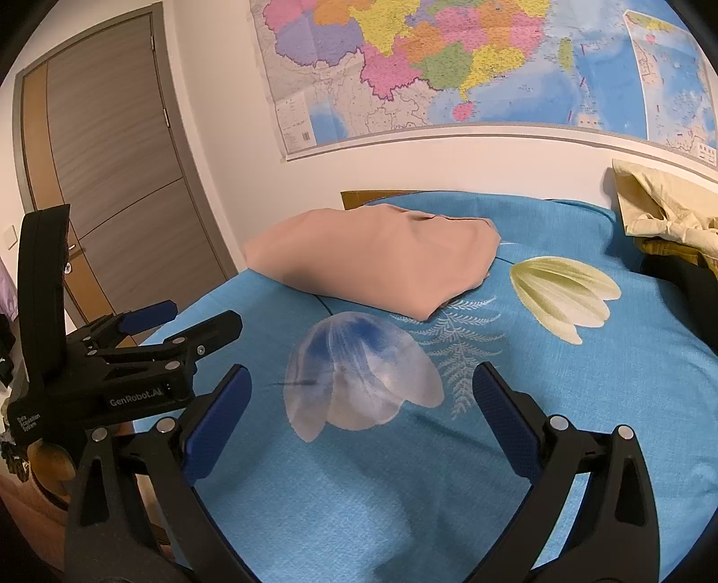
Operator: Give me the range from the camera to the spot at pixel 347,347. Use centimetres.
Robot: Looks like 24.7 centimetres.
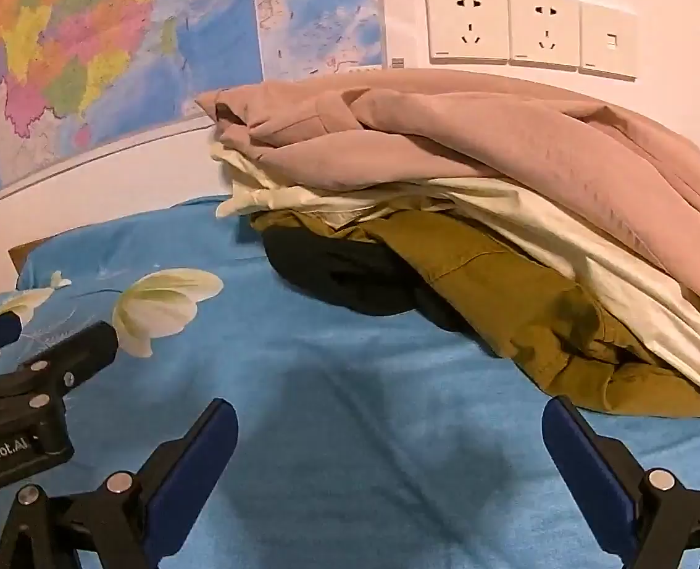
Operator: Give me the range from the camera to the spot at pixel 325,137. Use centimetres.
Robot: Looks like 25.8 centimetres.
